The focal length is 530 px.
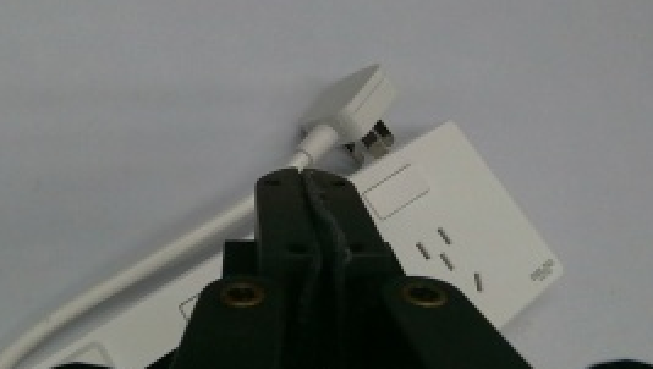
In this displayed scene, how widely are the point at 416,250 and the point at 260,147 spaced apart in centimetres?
8.3

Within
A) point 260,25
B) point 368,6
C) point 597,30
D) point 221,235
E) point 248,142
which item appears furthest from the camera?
point 597,30

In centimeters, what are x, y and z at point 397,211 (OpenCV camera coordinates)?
(2.9, 1.1, 22.5)

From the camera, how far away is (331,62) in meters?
0.275

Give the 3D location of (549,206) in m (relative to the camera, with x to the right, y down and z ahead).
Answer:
(0.112, 0.012, 0.285)

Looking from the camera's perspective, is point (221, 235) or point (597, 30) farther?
point (597, 30)

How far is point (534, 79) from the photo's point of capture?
31.6cm

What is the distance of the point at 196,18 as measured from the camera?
0.259m

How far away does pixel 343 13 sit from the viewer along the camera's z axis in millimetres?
291

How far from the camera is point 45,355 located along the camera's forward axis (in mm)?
181

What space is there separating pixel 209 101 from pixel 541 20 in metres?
0.212

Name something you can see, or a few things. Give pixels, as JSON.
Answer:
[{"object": "rubbery white cord", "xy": [106, 289]}]

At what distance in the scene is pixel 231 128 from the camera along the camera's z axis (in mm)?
243

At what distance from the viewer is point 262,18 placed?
0.893ft

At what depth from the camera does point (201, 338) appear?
64 millimetres

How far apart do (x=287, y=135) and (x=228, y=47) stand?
5.3 cm

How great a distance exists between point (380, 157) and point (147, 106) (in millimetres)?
106

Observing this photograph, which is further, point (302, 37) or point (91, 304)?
point (302, 37)
